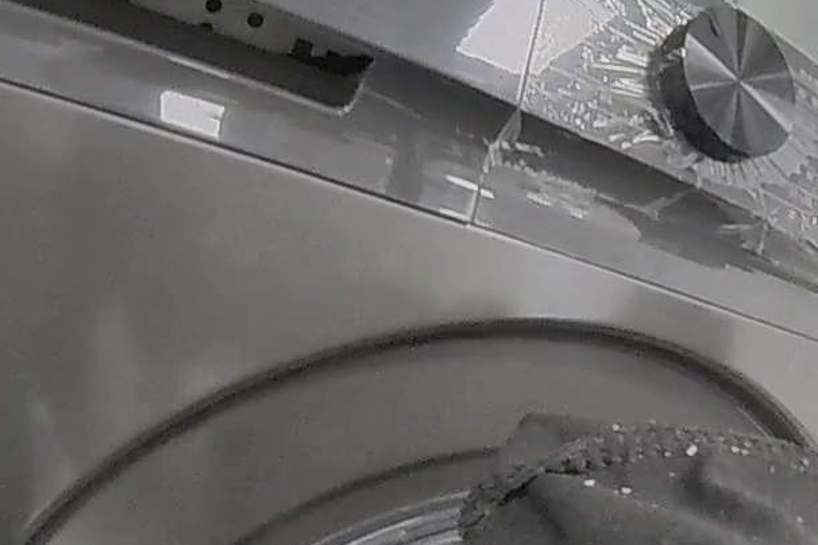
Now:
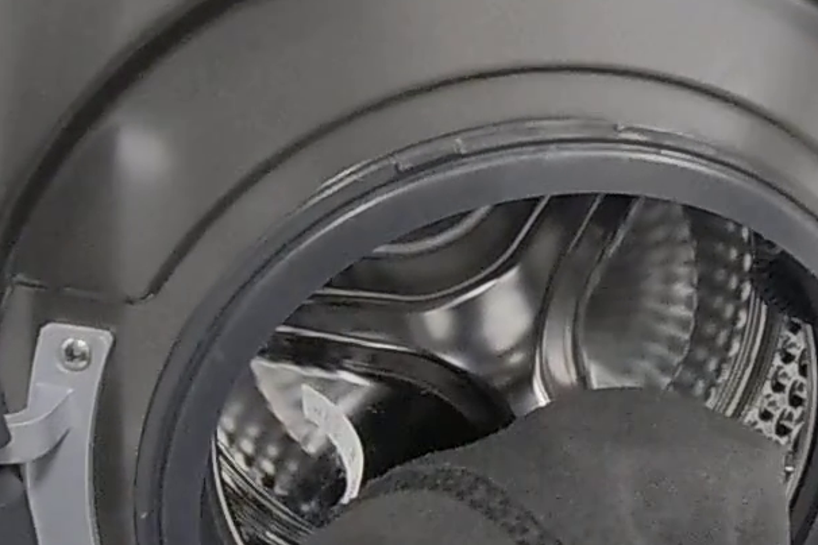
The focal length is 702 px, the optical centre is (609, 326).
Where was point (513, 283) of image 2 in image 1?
hidden
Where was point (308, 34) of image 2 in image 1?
[270, 439]
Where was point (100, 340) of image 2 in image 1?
out of view
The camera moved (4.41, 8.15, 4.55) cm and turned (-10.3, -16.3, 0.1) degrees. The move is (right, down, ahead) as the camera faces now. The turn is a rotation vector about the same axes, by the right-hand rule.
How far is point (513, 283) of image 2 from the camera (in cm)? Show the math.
Match in image 1: hidden, so can't triangulate
Depth by eye ≈ 51.9 cm
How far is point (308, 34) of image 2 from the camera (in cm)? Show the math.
Match in image 1: (270, 439)
Lens distortion: too large to triangulate
Depth by eye ≈ 18.7 cm
